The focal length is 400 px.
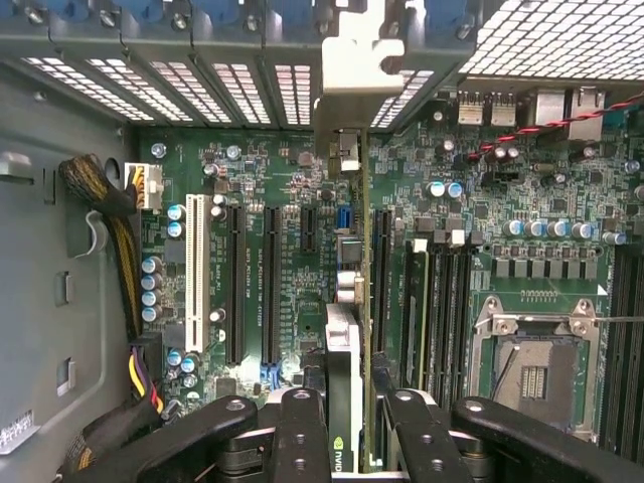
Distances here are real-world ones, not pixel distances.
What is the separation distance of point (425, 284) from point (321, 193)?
0.075m

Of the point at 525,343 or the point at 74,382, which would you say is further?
the point at 525,343

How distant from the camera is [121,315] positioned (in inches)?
8.54

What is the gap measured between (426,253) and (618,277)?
12.6cm

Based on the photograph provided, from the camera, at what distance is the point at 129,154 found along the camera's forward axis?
0.717 feet

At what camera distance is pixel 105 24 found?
0.111m

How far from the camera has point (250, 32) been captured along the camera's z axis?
113mm

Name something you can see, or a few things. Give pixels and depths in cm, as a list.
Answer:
- motherboard (292, 171): 22.3 cm
- board (292, 192): 22.4 cm
- gpu (343, 341): 13.8 cm

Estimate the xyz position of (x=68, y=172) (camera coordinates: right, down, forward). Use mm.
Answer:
(-98, -29, 152)

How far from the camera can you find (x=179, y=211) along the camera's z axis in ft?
0.706

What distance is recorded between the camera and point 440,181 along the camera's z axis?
0.226 meters

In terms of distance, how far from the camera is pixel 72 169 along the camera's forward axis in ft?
0.502

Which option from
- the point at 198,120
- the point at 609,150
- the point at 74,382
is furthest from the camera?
the point at 609,150

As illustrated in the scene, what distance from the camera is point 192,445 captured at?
0.279ft

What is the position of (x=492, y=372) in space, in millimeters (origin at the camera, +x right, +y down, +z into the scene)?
(101, 75, 233)

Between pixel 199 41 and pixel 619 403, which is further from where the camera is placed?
pixel 619 403

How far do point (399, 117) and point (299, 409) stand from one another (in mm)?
142

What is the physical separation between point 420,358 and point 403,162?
0.373 feet
